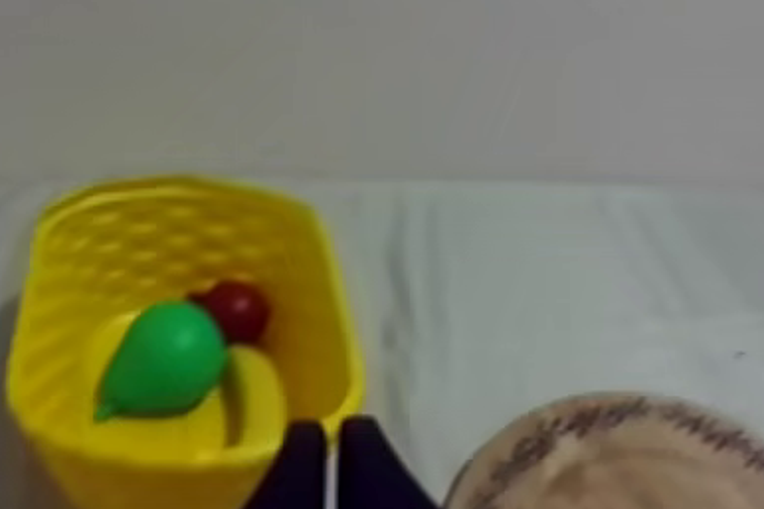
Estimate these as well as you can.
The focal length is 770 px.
- is the green fruit at x=169, y=361 thinner than 6 inches across
Write 1 for yes and 0 for no.
- 1
